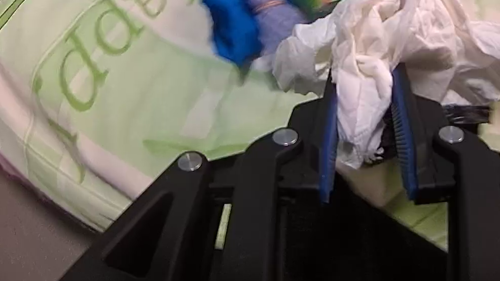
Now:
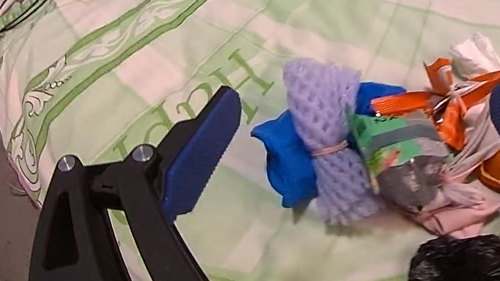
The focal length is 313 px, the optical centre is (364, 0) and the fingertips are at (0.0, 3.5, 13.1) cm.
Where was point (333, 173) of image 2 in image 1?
[277, 22]
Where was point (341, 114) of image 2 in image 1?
out of view
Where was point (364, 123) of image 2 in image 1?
out of view
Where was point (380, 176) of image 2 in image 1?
[320, 10]
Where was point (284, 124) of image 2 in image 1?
out of view
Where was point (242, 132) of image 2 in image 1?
[186, 12]
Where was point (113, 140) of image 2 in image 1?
[64, 32]
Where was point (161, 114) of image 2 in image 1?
[109, 3]
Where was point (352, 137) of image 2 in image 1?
out of view
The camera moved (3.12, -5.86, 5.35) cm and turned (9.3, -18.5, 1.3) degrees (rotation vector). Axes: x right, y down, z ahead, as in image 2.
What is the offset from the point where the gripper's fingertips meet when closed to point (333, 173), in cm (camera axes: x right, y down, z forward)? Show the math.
In image 1: (277, 22)
Lens distortion: too large to triangulate
Depth ≈ 18.4 cm
Right of the camera ≈ -2.1 cm
Down from the camera ≈ 11.5 cm
Offset = (right, down, depth) − fingertips = (-2.1, 11.5, 18.4) − (0.0, 3.5, 13.1) = (-2.1, 8.0, 5.3) cm
If I closed now, would that point be between the fingertips? no
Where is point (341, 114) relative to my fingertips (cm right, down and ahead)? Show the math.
In image 1: out of view, so can't triangulate
Depth ≈ 21.1 cm
Right of the camera ≈ -1.7 cm
Down from the camera ≈ 8.1 cm
Offset = (right, down, depth) − fingertips = (-1.7, 8.1, 21.1) − (0.0, 3.5, 13.1) = (-1.7, 4.6, 8.0) cm
If I closed now, would that point be between the fingertips? no
